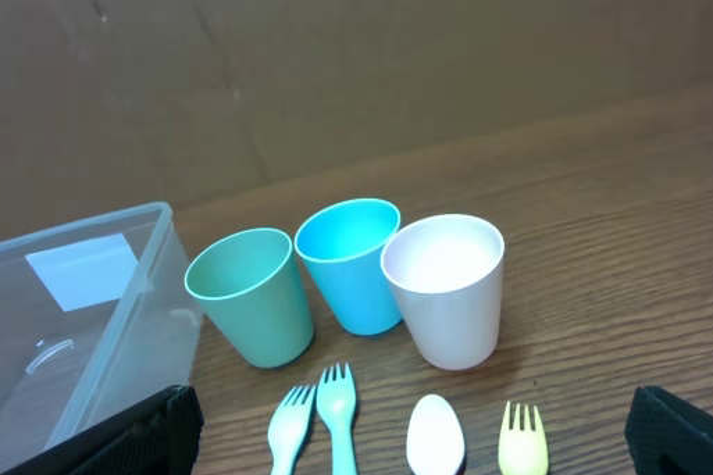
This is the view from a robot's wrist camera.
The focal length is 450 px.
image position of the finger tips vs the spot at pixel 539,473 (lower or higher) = Higher.
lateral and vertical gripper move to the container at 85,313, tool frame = Left 29.3 centimeters, down 15.0 centimeters.
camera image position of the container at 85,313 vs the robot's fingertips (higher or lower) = Higher.
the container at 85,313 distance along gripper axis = 26.8 centimeters.
